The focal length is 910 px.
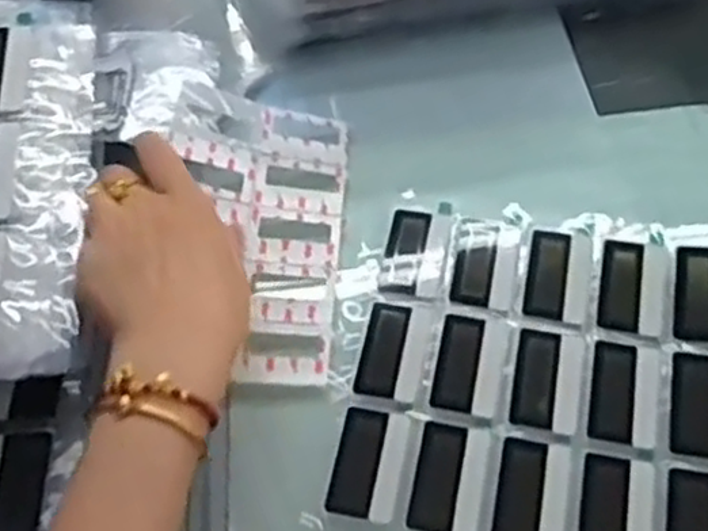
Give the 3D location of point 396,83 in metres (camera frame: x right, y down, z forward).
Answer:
(0.028, -0.120, 0.592)

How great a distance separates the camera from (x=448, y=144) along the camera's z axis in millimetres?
578

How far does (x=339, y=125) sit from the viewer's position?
57.5 centimetres

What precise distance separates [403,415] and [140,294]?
0.152 m

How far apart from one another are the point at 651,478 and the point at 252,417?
205 millimetres

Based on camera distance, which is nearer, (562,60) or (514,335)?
(514,335)

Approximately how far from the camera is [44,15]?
486mm

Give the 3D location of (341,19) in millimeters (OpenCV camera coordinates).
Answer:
(-9, -163, 591)

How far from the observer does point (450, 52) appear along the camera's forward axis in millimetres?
601

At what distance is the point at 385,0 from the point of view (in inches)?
23.24

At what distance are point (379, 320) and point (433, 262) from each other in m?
0.047

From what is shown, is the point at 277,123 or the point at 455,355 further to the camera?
the point at 277,123

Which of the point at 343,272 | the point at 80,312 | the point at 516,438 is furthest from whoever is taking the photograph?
the point at 343,272

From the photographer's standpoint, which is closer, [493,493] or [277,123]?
[493,493]

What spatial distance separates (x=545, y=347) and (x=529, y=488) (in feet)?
0.246

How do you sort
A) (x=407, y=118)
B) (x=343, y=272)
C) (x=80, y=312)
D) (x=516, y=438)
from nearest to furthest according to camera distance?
(x=80, y=312), (x=516, y=438), (x=343, y=272), (x=407, y=118)

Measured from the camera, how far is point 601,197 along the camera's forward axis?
1.831 feet

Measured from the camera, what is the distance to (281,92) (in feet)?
1.888

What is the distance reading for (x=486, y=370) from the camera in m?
0.494

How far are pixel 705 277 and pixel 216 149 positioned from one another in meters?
0.290

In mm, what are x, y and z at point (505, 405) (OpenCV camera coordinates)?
(79, 72, 485)

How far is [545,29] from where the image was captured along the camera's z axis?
60.4 cm

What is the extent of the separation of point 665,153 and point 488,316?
0.563ft
